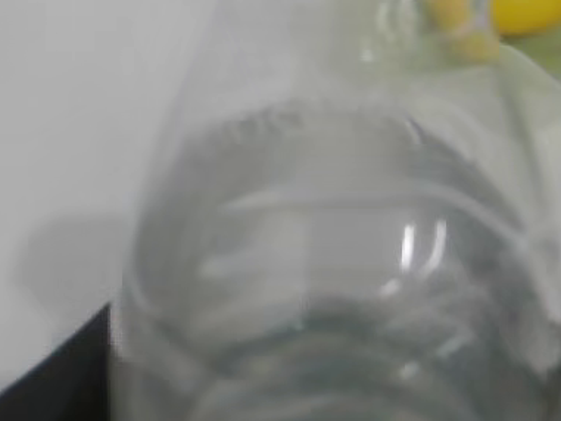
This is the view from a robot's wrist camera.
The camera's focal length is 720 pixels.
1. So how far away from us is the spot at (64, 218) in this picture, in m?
0.293 meters.
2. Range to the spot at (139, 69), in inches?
12.7 inches.
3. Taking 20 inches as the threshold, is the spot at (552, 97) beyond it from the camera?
No.
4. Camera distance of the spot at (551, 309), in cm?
26.0 centimeters.
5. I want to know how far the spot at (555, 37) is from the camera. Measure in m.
0.302 meters.
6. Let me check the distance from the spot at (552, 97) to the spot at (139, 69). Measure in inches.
7.1 inches.
